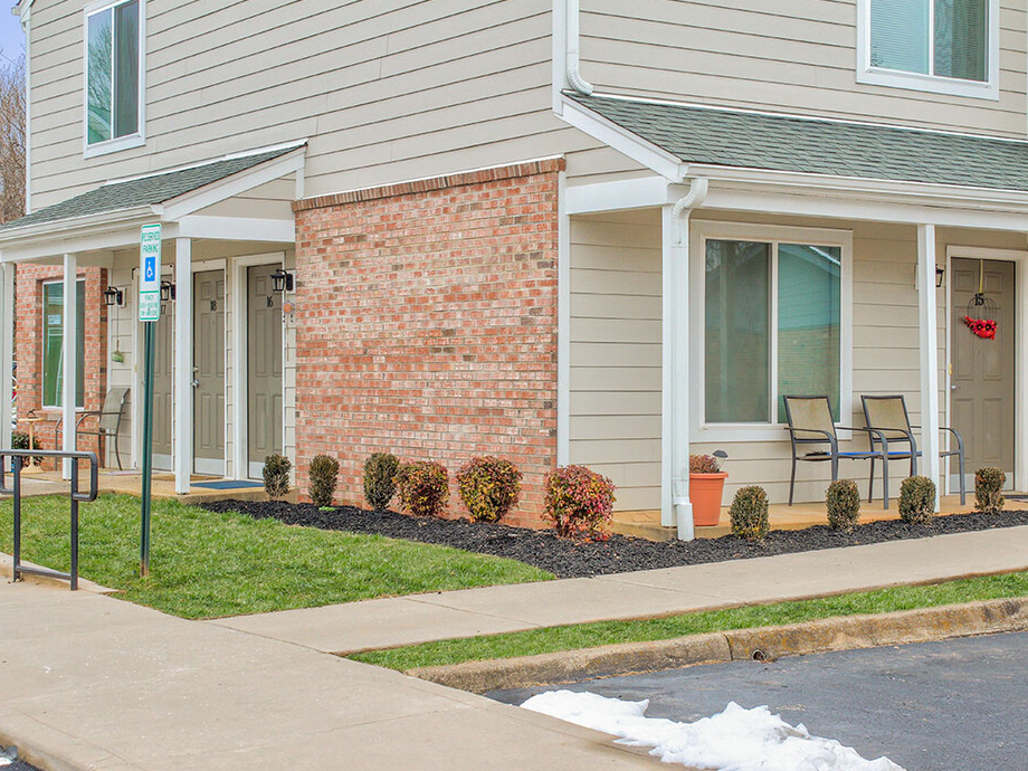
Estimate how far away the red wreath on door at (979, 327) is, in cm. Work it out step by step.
Edges: (962, 321), (997, 327)
Real span ≈ 35.7 cm
Span in pixels = √((997 − 962)² + (327 − 321)²) = 36 px
Focal length ≈ 1390 px
Depth = focal length × real span / span in pixels = 1390 × 35.7 / 36 = 1378.4 cm
